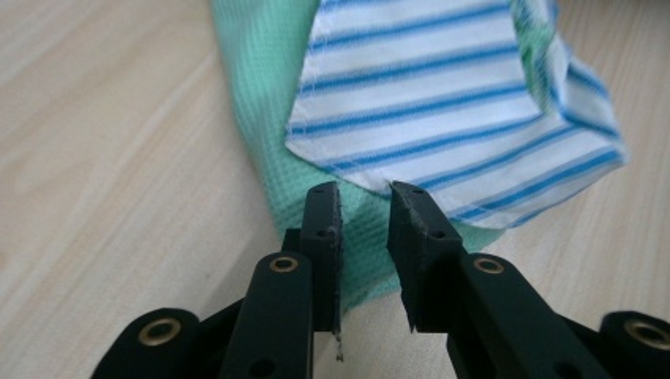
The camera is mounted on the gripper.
<question>Guess how far the surface at (100, 206) is from the lens. A rough figure will do. Answer in a sentence.</question>
<answer>It's roughly 13 cm from the lens.</answer>
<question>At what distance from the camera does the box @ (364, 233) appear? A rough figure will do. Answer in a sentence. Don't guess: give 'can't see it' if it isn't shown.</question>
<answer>can't see it</answer>
<question>Locate a green cloth with one point. Don't guess: give 'can't see it' if it isn't shown.</question>
<answer>(261, 95)</answer>
